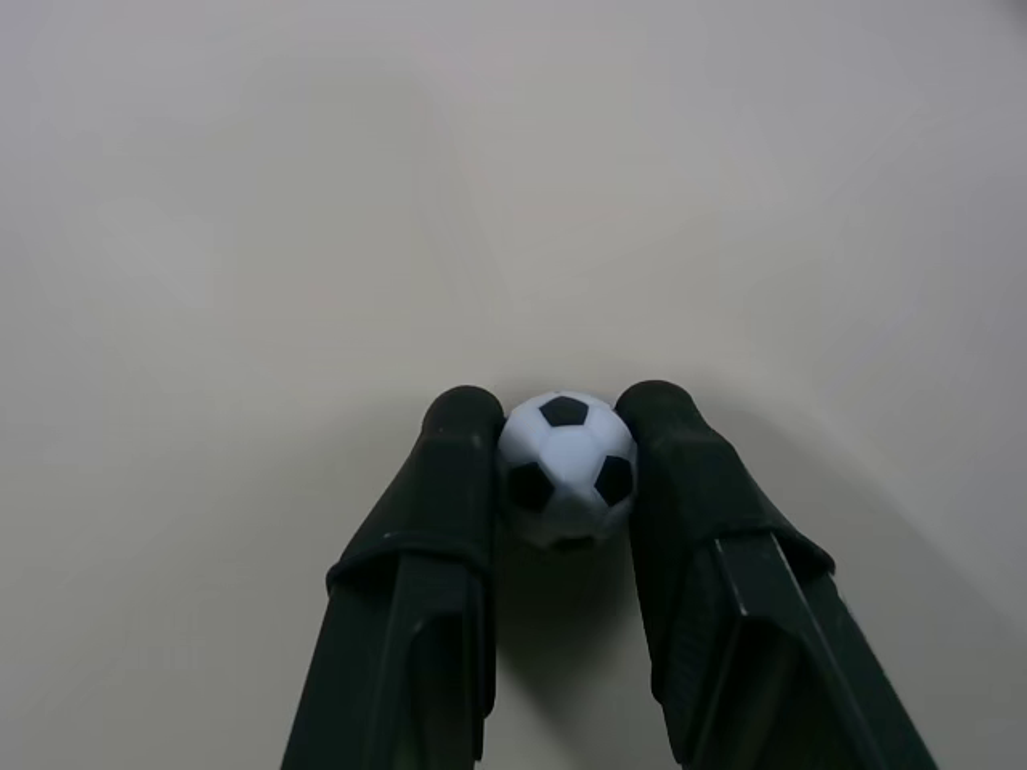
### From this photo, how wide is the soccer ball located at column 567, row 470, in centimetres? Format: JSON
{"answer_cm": 1.7}

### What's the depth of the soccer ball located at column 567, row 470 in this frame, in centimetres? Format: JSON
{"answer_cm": 7.7}

